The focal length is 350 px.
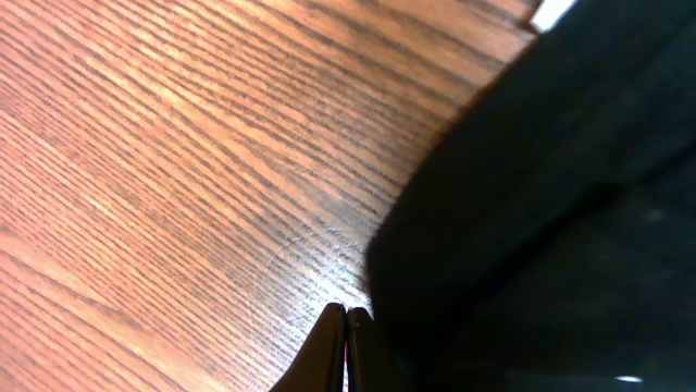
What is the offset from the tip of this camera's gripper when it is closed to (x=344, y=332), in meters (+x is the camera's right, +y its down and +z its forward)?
(0.000, 0.000, -0.009)

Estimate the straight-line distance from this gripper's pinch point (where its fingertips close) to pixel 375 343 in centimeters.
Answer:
2.6

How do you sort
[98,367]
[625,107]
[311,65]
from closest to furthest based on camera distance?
[625,107] < [311,65] < [98,367]

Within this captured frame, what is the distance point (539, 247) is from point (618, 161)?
2.6cm

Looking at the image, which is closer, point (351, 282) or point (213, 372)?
point (351, 282)

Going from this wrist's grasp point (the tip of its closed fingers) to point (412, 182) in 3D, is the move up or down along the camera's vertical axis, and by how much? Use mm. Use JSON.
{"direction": "up", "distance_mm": 38}

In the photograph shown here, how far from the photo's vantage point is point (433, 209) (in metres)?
0.09

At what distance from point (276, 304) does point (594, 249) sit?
0.09 m

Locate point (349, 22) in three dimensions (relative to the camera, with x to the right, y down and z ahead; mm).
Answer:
(0, -46, 92)

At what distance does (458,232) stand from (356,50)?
5.5 cm

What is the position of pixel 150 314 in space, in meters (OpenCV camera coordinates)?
(-0.079, 0.047, 0.139)

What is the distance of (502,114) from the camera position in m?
0.08

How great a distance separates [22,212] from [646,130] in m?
0.22

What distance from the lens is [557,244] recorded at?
8.6 centimetres

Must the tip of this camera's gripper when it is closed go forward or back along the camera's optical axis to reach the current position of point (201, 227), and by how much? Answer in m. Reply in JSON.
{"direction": "forward", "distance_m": 0.027}

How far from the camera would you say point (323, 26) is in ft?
0.31

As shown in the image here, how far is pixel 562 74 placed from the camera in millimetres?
78

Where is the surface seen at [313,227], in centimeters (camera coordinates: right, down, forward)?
(-1.1, 0.9, 10.9)

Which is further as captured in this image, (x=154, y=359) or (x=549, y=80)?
(x=154, y=359)

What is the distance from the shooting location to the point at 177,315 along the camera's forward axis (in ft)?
0.44

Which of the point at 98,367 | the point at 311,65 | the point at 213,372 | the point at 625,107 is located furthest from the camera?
the point at 98,367

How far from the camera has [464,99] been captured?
8.8 cm

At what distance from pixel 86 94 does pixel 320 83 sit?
8.9 centimetres

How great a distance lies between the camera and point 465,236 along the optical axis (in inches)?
3.66

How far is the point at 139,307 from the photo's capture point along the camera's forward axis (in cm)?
14.1

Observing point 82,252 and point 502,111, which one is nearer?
point 502,111

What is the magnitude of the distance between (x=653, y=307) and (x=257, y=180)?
10.9 centimetres
